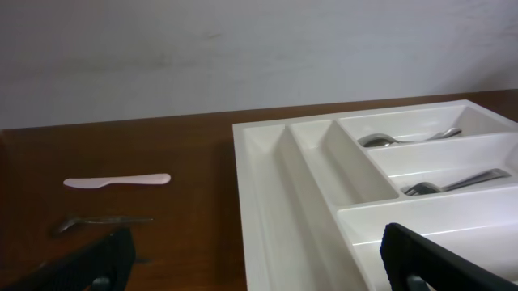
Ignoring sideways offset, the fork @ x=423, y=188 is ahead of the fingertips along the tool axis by 21.3 centimeters.
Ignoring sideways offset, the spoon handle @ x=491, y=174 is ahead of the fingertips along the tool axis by 24.5 centimeters.
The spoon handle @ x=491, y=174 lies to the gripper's right.
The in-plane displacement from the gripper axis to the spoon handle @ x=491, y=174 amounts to 33.1 centimeters right and 12.7 centimeters down.
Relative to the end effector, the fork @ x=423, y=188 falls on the right.
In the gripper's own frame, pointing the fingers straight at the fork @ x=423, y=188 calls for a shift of 21.6 centimeters right and 12.9 centimeters down.
